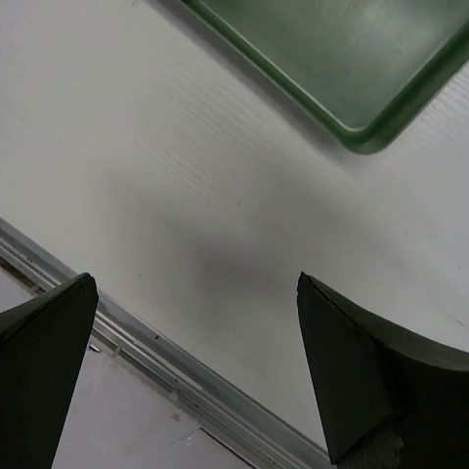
the green tray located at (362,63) L-R distance from jaws: Right: 3.7 inches.
jaw tips to the green tray forward along the gripper's axis: 5.5 inches.
